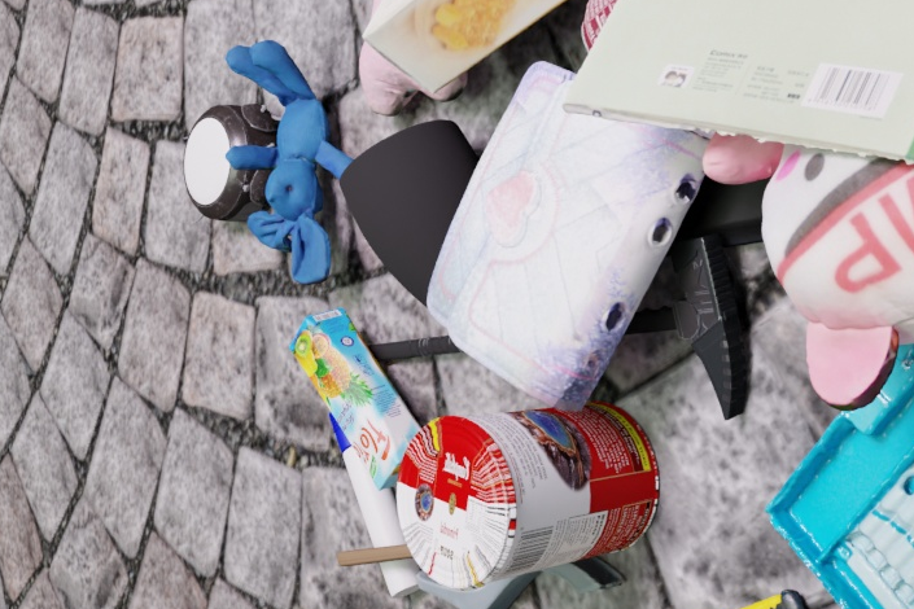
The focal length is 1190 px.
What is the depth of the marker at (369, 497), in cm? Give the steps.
Opposite edges: (338, 425), (390, 595)
Real size across the line of sight ≈ 12.0 cm
Size in pixels = sqrt((390 - 338)^2 + (595 - 425)^2) = 178 px
Distance from the camera = focal length * real size / size in pixels = 1190 * 12.0 / 178 = 80.2 cm
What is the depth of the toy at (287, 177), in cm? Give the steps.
Opposite edges: (252, 44), (326, 278)
Real size across the line of sight ≈ 17.6 cm
Size in pixels = sqrt((326 - 252)^2 + (278 - 44)^2) = 245 px
Distance from the camera = focal length * real size / size in pixels = 1190 * 17.6 / 245 = 85.5 cm
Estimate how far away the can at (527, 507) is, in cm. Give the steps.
Opposite edges: (396, 507), (658, 484)
Real size across the line of sight ≈ 14.1 cm
Size in pixels = sqrt((658 - 396)^2 + (507 - 484)^2) = 263 px
Distance from the camera = focal length * real size / size in pixels = 1190 * 14.1 / 263 = 63.8 cm
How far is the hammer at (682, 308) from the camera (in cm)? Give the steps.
Opposite edges: (380, 363), (728, 248)
Real size across the line of sight ≈ 22.1 cm
Size in pixels = sqrt((728 - 380)^2 + (363 - 248)^2) = 367 px
Distance from the camera = focal length * real size / size in pixels = 1190 * 22.1 / 367 = 71.7 cm
